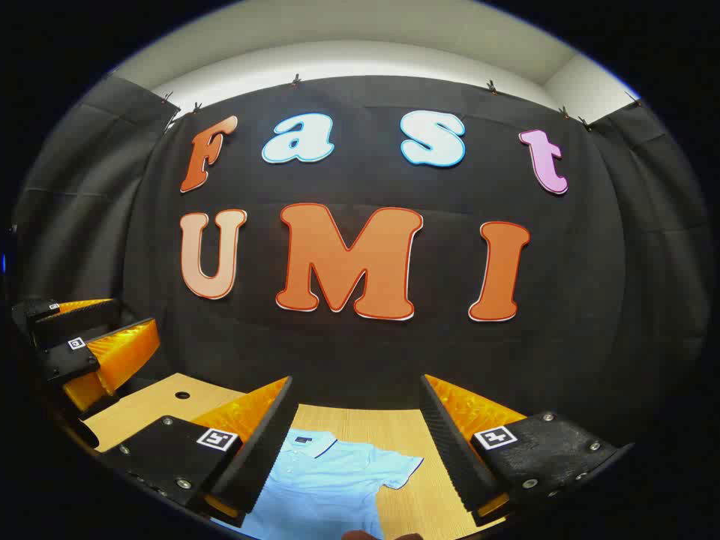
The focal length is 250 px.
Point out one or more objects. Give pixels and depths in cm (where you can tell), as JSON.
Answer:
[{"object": "shirt", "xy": [331, 487]}, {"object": "wooden table", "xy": [353, 427], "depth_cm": 53.3}]

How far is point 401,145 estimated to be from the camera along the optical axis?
1.927 feet

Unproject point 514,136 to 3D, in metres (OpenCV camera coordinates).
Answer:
(0.522, -0.513, 0.563)

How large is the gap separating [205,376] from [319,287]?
0.566 metres

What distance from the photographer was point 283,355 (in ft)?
2.048

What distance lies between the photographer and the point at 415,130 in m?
0.581

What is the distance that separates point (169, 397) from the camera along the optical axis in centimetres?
46.4

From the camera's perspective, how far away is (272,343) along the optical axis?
2.043ft

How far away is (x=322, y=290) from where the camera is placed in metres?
0.605

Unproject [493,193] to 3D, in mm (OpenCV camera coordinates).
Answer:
(377, -246, 577)

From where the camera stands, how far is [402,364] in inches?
24.21

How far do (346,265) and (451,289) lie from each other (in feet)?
0.928

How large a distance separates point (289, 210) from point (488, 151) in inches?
24.42

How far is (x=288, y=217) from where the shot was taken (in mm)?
602

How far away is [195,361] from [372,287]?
67.5 centimetres

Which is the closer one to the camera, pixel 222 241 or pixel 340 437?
pixel 340 437
